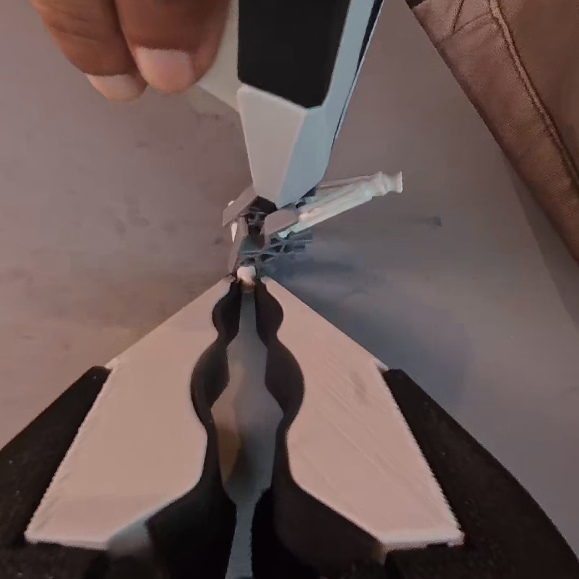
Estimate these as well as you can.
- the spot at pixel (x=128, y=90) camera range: 103 mm.
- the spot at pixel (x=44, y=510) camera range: 62 mm.
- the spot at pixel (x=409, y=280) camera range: 175 mm.
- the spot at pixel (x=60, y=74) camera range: 161 mm.
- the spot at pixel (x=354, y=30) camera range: 73 mm.
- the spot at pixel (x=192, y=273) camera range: 153 mm.
